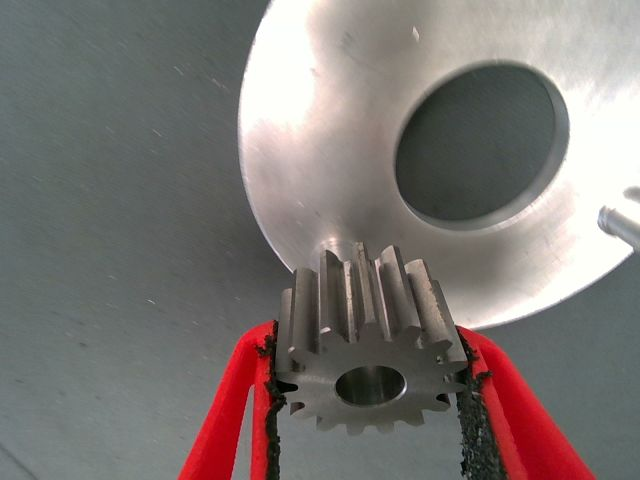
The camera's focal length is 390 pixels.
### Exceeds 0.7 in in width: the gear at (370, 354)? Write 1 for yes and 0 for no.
1

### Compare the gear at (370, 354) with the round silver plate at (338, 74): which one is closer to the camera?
the gear

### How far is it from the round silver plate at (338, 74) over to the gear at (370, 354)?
71 mm

